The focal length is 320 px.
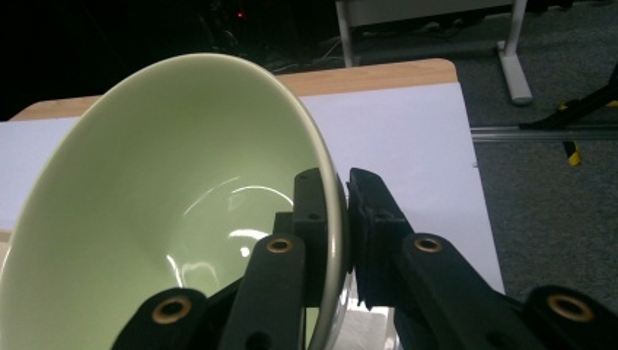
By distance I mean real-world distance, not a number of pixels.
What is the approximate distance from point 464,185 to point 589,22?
2023mm

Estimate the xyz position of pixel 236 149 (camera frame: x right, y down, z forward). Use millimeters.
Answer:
(-40, -14, 176)

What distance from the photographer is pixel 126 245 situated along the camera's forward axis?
0.572 feet

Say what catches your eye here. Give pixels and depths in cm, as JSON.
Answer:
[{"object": "bowl", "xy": [168, 219], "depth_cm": 18.4}]

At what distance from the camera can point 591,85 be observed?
1270 mm

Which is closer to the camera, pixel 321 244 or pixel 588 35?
pixel 321 244

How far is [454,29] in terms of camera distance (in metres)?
1.82

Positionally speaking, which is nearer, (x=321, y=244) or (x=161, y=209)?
(x=321, y=244)

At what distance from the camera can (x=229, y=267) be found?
6.67 inches

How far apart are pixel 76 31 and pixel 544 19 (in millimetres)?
2250

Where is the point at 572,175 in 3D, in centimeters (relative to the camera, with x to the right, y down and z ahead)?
(83.9, 0.3, 100.0)

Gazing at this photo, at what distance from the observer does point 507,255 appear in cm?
86.9

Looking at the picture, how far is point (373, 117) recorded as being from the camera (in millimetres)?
327

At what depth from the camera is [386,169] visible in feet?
0.89

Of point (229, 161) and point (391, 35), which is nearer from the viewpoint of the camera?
point (229, 161)

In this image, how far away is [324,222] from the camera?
7.6cm

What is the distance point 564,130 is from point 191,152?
1376 millimetres

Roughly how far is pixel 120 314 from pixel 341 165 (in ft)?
0.64
